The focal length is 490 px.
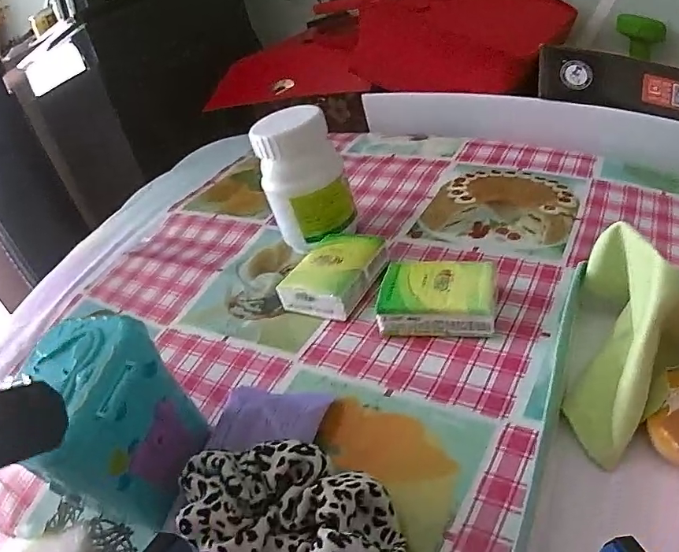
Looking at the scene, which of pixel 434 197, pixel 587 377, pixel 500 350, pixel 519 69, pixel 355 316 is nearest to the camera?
pixel 587 377

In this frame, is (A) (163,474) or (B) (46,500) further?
(B) (46,500)

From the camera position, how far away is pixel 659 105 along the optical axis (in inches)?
14.85

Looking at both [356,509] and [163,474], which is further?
[163,474]

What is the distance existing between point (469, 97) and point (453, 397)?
372mm

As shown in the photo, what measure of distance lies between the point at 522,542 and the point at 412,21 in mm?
515

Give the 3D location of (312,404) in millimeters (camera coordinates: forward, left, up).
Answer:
(231, 14, -62)

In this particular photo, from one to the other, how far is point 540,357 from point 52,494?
303 millimetres

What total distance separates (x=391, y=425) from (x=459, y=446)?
36 mm

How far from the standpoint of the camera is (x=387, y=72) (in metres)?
0.538

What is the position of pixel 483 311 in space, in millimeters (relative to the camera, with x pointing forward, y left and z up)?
(241, -73, -17)

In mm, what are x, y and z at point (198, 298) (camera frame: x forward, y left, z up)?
(357, 106, -13)

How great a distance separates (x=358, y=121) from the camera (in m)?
0.731

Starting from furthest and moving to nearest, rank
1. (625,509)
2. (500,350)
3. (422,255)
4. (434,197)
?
(434,197)
(422,255)
(500,350)
(625,509)

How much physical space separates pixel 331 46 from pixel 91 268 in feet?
1.501

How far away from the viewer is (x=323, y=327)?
0.293 meters

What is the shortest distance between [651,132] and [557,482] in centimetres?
37.8

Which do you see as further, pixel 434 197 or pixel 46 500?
pixel 434 197

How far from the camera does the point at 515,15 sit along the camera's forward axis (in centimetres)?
51.7

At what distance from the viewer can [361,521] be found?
0.163 m

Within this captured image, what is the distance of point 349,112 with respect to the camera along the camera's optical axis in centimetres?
72.8

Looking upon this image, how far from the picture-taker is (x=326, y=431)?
229 millimetres

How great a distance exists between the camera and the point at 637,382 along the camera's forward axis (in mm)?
165
